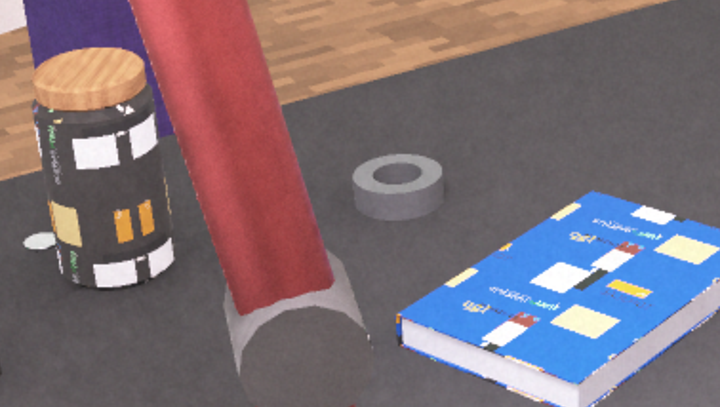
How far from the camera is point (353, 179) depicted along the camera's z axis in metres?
1.187

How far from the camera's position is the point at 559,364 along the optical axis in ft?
3.171

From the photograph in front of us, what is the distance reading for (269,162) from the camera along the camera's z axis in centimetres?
68.9

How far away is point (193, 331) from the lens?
1.069 metres

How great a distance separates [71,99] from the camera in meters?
1.062

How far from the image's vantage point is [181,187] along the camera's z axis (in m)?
1.243

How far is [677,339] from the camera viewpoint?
1.016m

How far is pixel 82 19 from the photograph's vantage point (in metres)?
2.608
